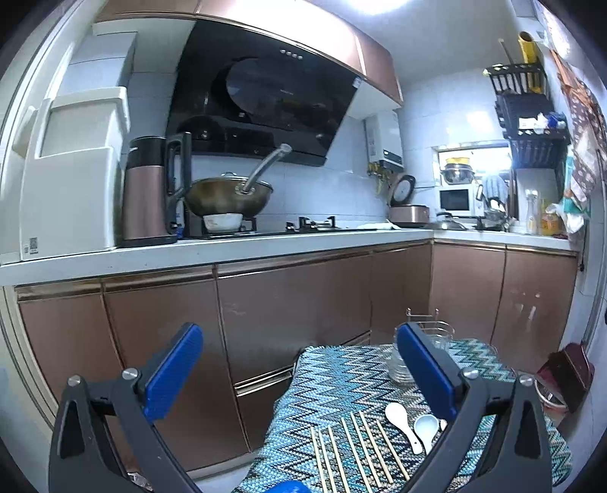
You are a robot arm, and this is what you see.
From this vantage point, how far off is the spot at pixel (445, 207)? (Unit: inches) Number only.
60

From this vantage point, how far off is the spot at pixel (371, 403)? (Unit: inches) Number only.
16

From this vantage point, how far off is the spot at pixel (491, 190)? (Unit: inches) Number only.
42

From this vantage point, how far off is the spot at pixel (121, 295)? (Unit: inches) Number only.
14

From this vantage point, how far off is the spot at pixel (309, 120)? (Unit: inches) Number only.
40

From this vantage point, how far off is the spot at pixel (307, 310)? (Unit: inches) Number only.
26

